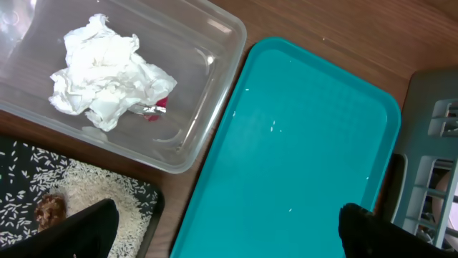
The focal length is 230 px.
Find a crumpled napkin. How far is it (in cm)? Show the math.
Pixel: (108, 72)
Edge pixels: (63, 112), (139, 45)
Apparent size = √((139 - 63)² + (112 - 45)²) = 101 px
Actual size ≈ 11.6 cm
Depth = focal length × actual size / apparent size = 230 × 11.6 / 101 = 26.4 cm
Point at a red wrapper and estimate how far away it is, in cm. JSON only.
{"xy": [159, 107], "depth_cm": 29.2}
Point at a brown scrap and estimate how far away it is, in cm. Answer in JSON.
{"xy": [50, 210], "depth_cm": 28.9}
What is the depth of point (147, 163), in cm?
24.1
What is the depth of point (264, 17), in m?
0.374
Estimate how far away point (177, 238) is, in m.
0.331
